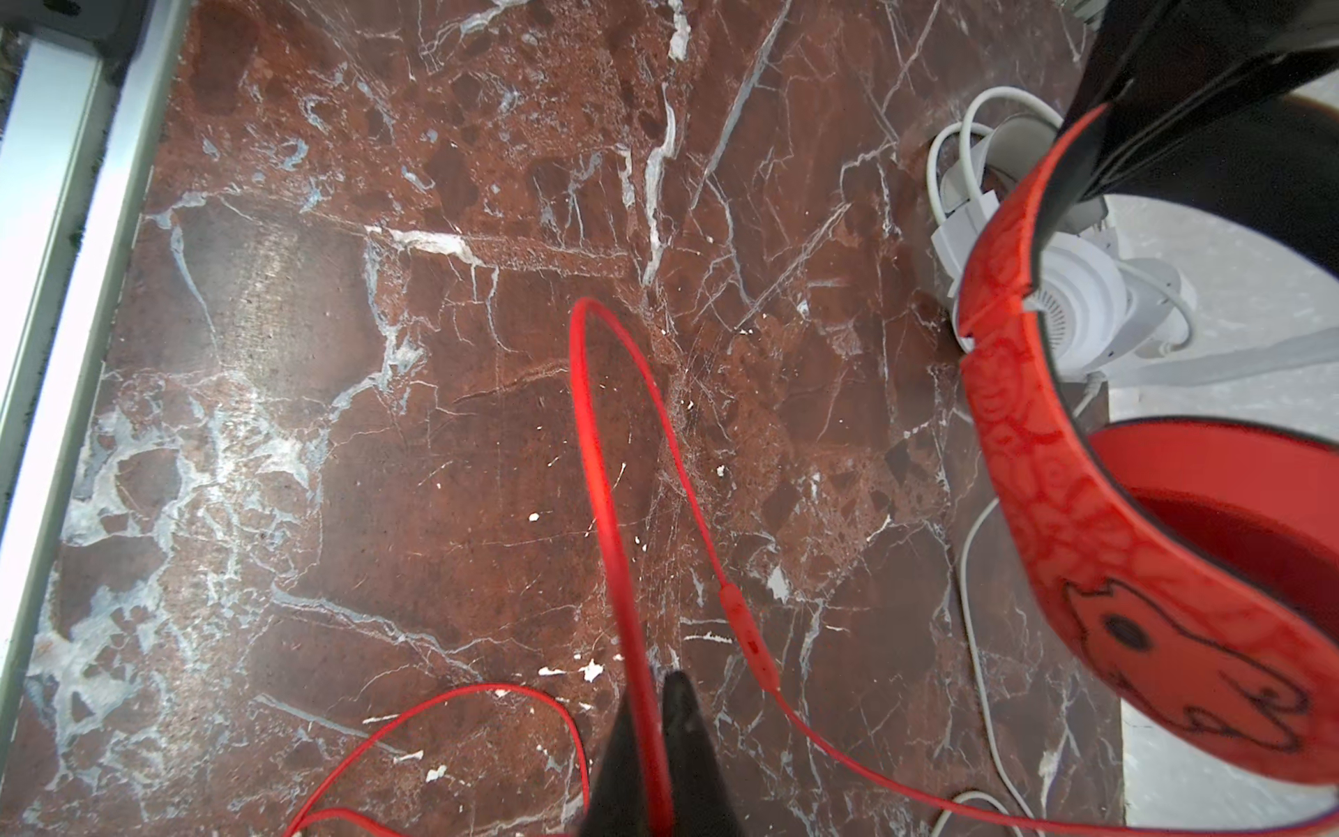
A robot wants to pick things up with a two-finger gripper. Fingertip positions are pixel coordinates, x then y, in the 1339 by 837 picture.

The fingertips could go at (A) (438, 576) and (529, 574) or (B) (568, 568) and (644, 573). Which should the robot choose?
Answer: B

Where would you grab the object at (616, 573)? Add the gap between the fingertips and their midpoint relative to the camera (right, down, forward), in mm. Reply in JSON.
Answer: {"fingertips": [[587, 708], [683, 401]], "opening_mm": 80, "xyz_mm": [-4, 32, 130]}

